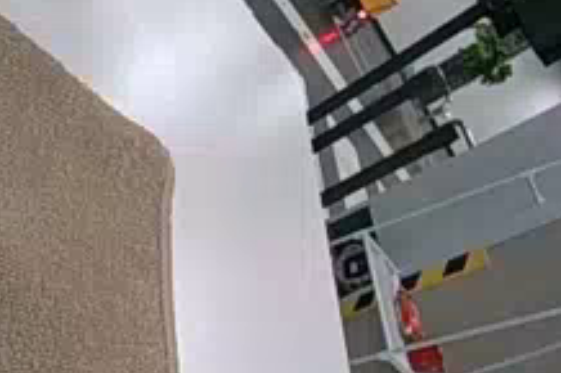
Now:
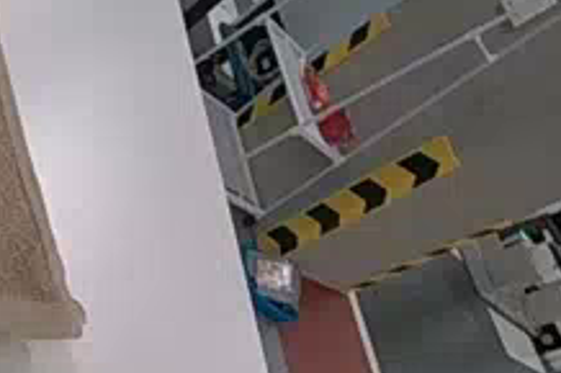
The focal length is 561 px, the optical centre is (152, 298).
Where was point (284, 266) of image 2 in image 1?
out of view
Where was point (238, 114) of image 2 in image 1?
hidden
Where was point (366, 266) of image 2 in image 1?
out of view
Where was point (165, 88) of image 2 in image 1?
out of view
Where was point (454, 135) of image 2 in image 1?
out of view
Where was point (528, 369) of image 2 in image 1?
out of view
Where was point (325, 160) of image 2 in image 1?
out of view
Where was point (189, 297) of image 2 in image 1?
out of view
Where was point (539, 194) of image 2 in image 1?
out of view
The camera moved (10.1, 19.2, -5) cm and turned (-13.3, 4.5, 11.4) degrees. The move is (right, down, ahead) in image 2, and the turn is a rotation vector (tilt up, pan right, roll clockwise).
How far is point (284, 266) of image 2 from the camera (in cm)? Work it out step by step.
Match in image 1: out of view, so can't triangulate
Depth: about 212.9 cm
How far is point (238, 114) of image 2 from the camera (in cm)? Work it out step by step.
Match in image 1: hidden, so can't triangulate
Depth: about 251.5 cm
